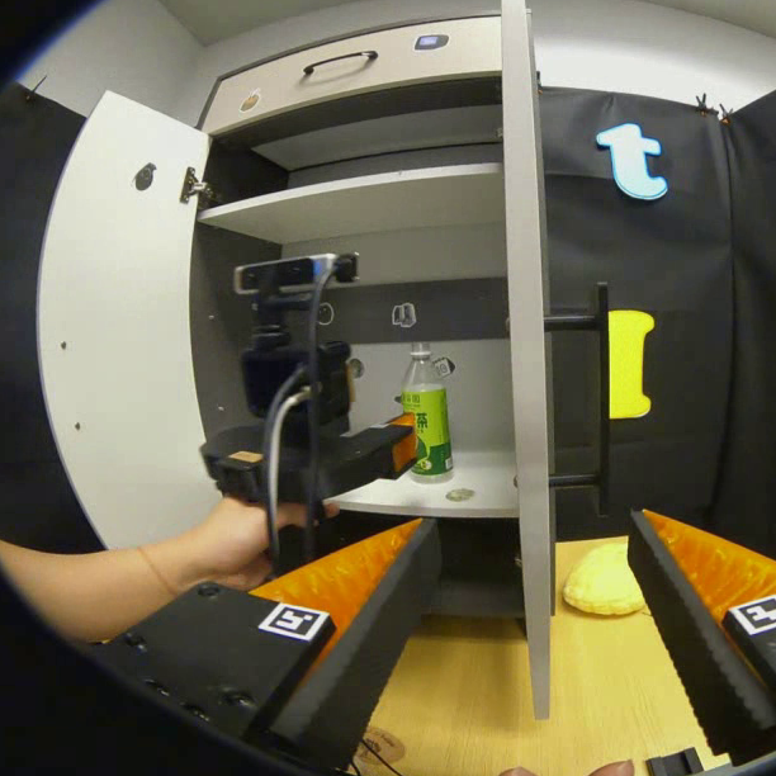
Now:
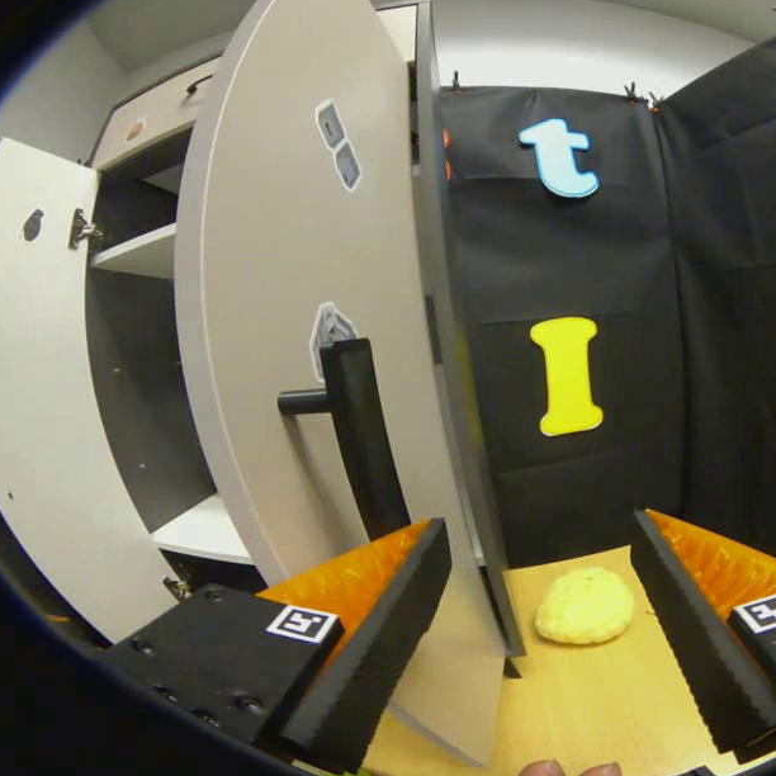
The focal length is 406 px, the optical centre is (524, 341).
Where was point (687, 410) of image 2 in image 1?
[729, 409]
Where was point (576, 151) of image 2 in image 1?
[648, 156]
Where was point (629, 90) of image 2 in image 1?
[700, 101]
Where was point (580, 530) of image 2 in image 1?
[613, 514]
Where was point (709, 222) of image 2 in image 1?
[767, 233]
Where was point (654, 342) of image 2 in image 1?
[706, 342]
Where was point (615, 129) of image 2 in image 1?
[686, 138]
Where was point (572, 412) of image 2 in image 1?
[625, 400]
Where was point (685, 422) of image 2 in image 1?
[725, 421]
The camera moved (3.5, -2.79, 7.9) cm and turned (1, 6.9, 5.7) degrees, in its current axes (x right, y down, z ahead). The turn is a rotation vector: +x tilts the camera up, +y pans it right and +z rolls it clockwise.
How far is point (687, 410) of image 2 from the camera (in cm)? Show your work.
In image 1: (729, 409)
Lens distortion: too large to triangulate
Estimated depth ≈ 112.5 cm
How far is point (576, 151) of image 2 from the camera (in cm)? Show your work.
In image 1: (648, 156)
Lens distortion: too large to triangulate
Estimated depth ≈ 106.6 cm
